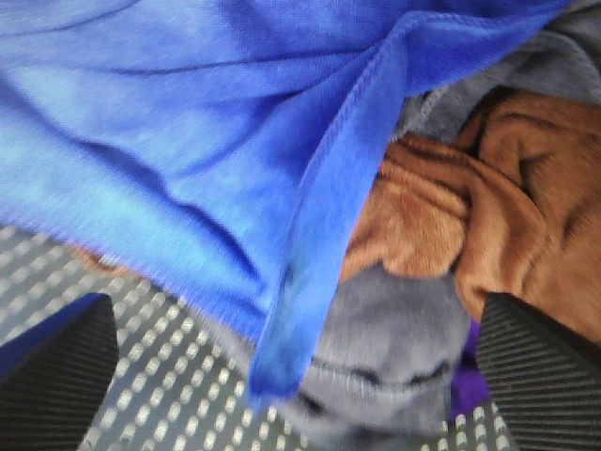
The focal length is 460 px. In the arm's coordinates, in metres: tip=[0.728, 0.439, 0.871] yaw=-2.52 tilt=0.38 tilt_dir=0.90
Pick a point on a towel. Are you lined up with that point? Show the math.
Towel: pixel (187, 141)
Where the gripper would land: (367, 202)
Offset right in the image ≈ -0.069 m
Offset up in the image ≈ 0.022 m
Image right, in the arm's axes = (cos(yaw), sin(yaw)) = (cos(-2.52), sin(-2.52)) = (-0.813, -0.582)
Image up, in the arm's axes = (-sin(yaw), cos(yaw)) = (0.582, -0.813)
Move = offset right · image right + offset up · image up = -0.069 · (-0.813, -0.582) + 0.022 · (0.582, -0.813) = (0.069, 0.022) m
Target = tip + move = (0.728, 0.439) + (0.069, 0.022) = (0.797, 0.461) m
Distance to move = √(0.069² + 0.022²) = 0.072 m
Lined up (within 0.02 m)? 0.072 ≥ 0.02, so no
